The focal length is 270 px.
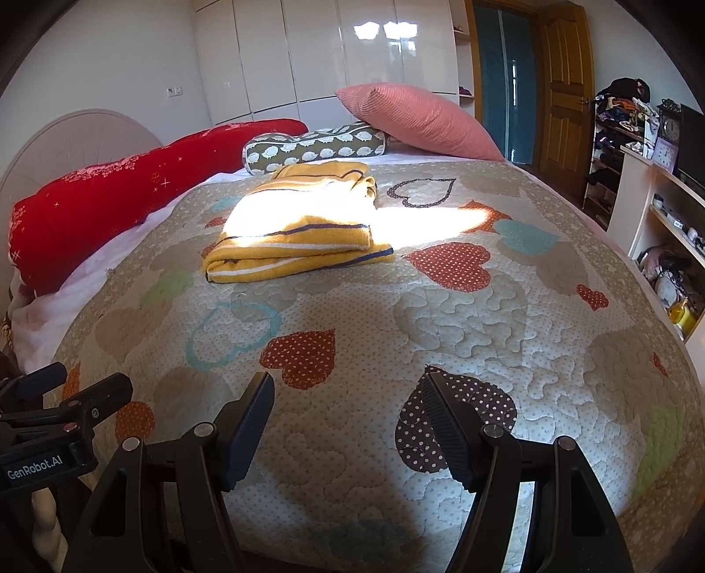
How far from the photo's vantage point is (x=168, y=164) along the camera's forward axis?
580 mm

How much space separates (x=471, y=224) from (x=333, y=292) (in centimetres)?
21.5

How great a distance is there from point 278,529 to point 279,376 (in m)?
0.107

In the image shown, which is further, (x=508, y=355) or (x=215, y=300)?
(x=215, y=300)

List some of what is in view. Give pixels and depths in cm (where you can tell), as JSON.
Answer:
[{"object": "wooden door", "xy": [564, 84]}, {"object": "heart-patterned quilt", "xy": [440, 318], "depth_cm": 21.2}, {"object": "yellow striped garment", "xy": [299, 243], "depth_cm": 26.0}]

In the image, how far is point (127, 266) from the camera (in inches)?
14.99

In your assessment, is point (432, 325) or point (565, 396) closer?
point (565, 396)

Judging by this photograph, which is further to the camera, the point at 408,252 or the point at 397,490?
the point at 408,252

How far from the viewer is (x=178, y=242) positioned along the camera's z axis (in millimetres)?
414

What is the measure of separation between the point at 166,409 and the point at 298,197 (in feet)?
0.860

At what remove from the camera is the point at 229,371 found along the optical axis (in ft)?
0.629

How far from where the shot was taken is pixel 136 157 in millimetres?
518

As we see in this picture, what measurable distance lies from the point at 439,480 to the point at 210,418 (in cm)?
15.5

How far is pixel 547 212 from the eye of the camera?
0.324m

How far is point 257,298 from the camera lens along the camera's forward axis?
0.261 metres

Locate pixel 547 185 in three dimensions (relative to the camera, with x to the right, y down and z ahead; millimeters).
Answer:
(441, -261, 436)

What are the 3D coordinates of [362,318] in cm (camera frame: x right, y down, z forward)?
(1.2, 1.2, 22.2)

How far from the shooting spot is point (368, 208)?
28.4 cm
